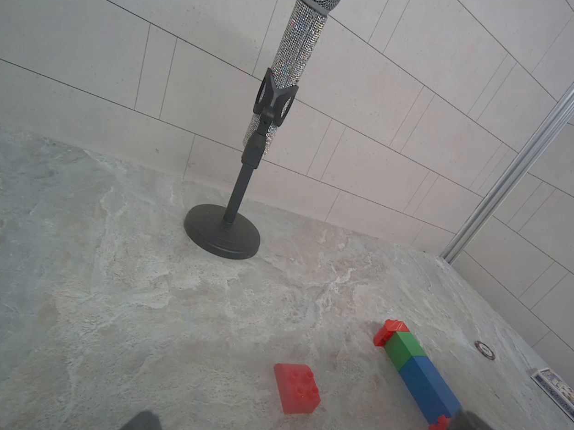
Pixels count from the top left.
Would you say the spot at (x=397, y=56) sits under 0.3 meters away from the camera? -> no
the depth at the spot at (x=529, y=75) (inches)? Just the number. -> 25.8
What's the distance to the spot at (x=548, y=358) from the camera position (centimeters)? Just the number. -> 63.8
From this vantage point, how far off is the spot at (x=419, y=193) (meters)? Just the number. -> 0.741
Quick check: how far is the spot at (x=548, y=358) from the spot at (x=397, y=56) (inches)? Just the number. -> 27.6
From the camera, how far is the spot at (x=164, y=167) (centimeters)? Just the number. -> 56.7
